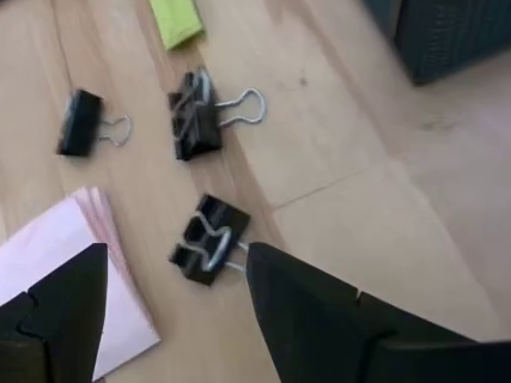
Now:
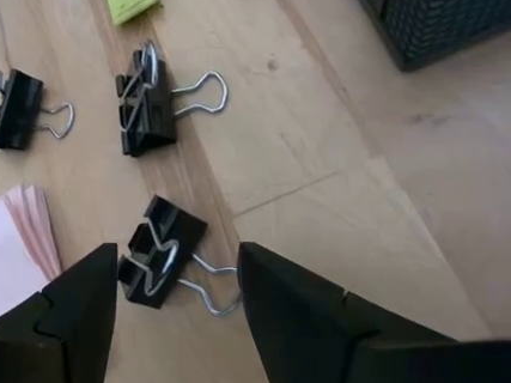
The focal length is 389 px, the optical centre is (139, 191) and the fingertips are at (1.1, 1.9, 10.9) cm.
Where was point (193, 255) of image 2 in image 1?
[238, 242]
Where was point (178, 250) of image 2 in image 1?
[230, 236]
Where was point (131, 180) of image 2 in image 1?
[183, 180]
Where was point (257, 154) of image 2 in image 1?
[292, 158]
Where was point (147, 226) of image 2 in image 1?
[199, 218]
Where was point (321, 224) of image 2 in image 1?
[347, 215]
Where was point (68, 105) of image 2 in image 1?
[126, 118]
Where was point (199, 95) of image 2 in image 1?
[240, 108]
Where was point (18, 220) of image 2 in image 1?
[87, 216]
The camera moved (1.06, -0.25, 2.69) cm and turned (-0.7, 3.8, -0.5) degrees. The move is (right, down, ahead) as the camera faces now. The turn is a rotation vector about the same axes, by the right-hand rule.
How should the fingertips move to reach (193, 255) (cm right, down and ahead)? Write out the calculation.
Match in image 1: (238, 242)
Lens distortion: small
Corrected for the turn = (238, 242) rotated by (0.7, -3.8, 0.5) degrees = (210, 237)
Shift in y = 237 - 255 = -18 px
Pixels from centre = 237 - 191 = 46 px
Depth = (focal length * move down - pixels from centre * move ahead) / shift = (389 * (-0.25) - 46 * 2.69) / (-18) = (-97.25 - 123.74) / (-18) = -220.99 / (-18) = 12.3 cm
Right of the camera = (x - centre x) * depth / focal length = (193 - 139) * 12.3 / 389 = 1.7 cm
Down from the camera = (y - centre y) * depth / focal length = (255 - 191) * 12.3 / 389 = 2.0 cm
Offset = (right, down, depth) - fingertips = (1.7, 2.0, 12.3) - (1.1, 1.9, 10.9) = (0.6, 0.1, 1.4) cm
Between the fingers? maybe
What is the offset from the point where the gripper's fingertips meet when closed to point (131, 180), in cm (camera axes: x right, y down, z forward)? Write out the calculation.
Match in image 1: (183, 180)
Lens distortion: small
Corrected for the turn = (183, 180) rotated by (0.7, -3.8, 0.5) degrees = (157, 176)
Shift in x = 157 - 131 = 26 px
Pixels from centre = 157 - 139 = 18 px
Depth = (focal length * move right - pixels from centre * move ahead) / shift = (389 * 1.06 - 18 * 2.69) / 26 = (412.34 - 48.42) / 26 = 363.92 / 26 = 14.0 cm
Right of the camera = (x - centre x) * depth / focal length = (131 - 139) * 14.0 / 389 = -0.3 cm
Down from the camera = (y - centre y) * depth / focal length = (180 - 191) * 14.0 / 389 = -0.4 cm
Offset = (right, down, depth) - fingertips = (-0.3, -0.4, 14.0) - (1.1, 1.9, 10.9) = (-1.4, -2.3, 3.1) cm
Between the fingers? no
